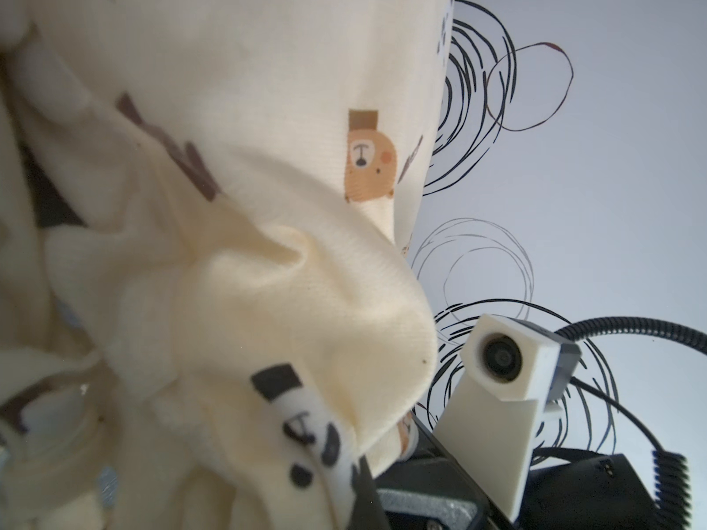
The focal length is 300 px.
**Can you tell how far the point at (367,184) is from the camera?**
100 mm from the camera.

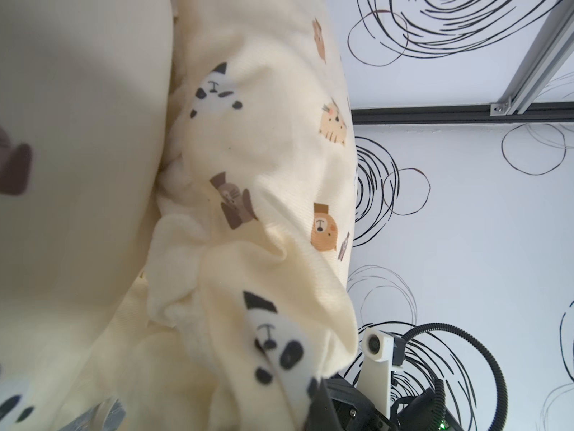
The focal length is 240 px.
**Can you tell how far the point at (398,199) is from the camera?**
609 mm from the camera.

